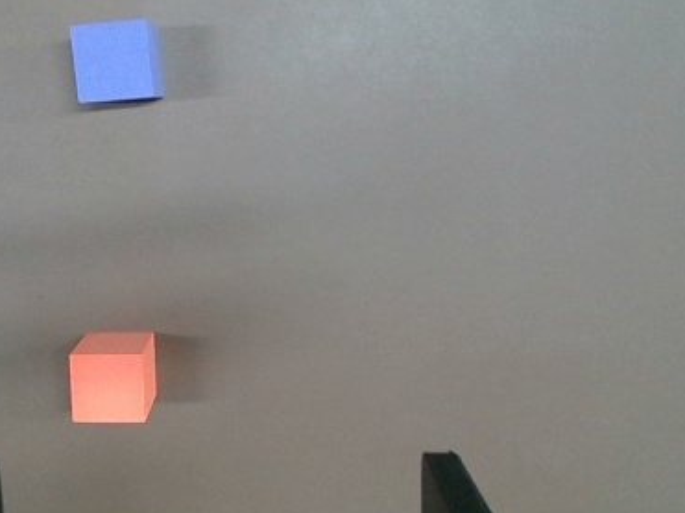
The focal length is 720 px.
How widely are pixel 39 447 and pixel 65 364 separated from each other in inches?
3.47

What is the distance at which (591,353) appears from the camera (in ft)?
2.238

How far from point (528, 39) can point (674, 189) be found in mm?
185

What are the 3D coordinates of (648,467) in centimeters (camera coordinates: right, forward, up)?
(28.2, 71.4, -19.5)

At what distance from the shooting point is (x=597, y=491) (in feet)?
2.346

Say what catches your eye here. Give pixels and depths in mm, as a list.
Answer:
- orange block (111, 375): 580 mm

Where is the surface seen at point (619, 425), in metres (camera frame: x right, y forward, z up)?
(0.252, 0.701, -0.154)

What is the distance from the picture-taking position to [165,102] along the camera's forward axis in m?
0.595

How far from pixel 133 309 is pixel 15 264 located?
4.47 inches

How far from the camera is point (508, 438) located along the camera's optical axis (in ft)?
2.279

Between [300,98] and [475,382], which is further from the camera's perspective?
[475,382]

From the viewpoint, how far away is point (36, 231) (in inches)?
24.02

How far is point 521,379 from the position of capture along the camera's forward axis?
68.2 cm

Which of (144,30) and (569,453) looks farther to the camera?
(569,453)

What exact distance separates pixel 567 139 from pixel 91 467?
526 mm

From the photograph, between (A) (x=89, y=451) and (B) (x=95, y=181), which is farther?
(A) (x=89, y=451)

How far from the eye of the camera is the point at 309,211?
628mm

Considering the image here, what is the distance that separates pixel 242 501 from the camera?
0.687m
